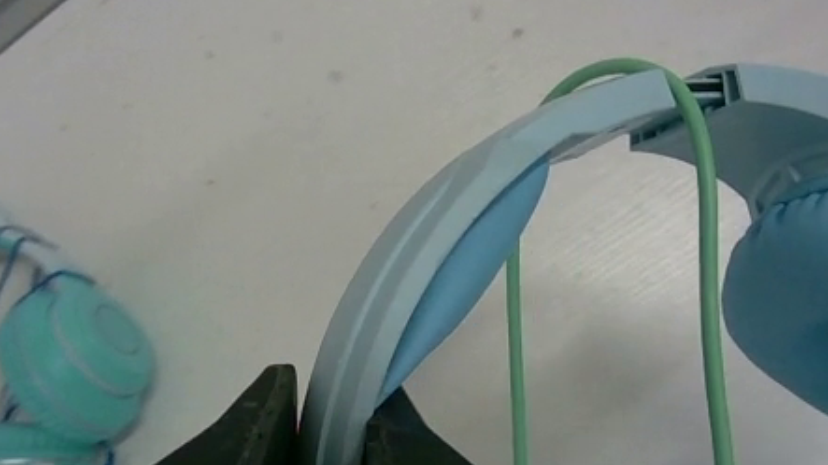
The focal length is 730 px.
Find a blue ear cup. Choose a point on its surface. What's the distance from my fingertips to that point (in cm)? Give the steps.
Where the fingertips would meet: at (329, 383), depth: about 14.9 cm
Blue ear cup: at (73, 353), depth: about 37.4 cm
Forward = object depth - fingertip depth = 37.4 - 14.9 = 22.5 cm
Right of the fingertips: about -14.0 cm
Down from the fingertips: about 1.0 cm
Total distance = sqrt(forward^2 + right^2 + down^2) = sqrt(22.5^2 + (-14.0)^2 + 1.0^2) = 26.5 cm
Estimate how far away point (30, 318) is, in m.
0.38
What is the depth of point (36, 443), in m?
0.38
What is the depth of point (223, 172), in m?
0.44
